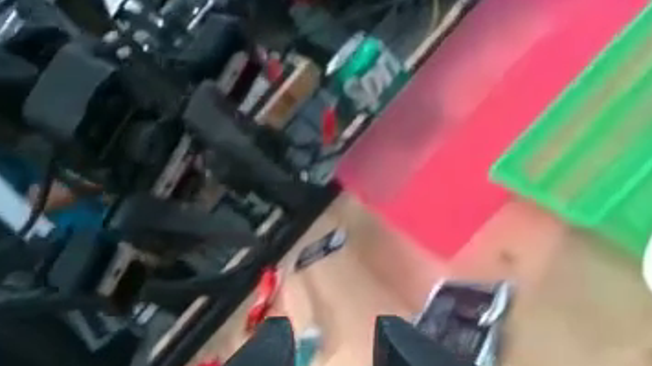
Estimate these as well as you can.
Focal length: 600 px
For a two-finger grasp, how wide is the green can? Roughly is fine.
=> About 73 mm.
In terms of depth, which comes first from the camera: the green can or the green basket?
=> The green basket.
